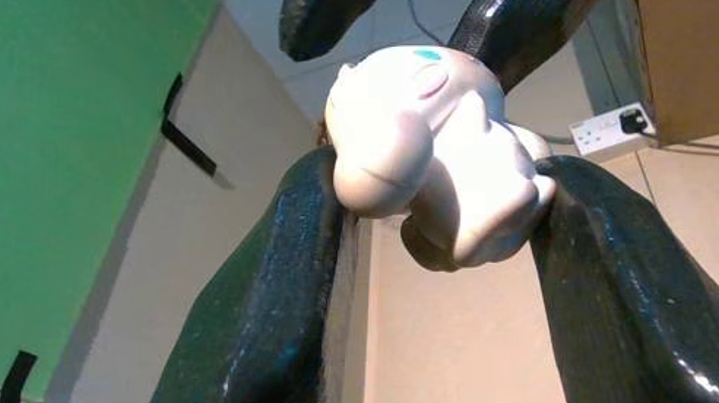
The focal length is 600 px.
* **depth of the small white figurine charm:** 8 centimeters
* **width across the small white figurine charm:** 4 centimeters
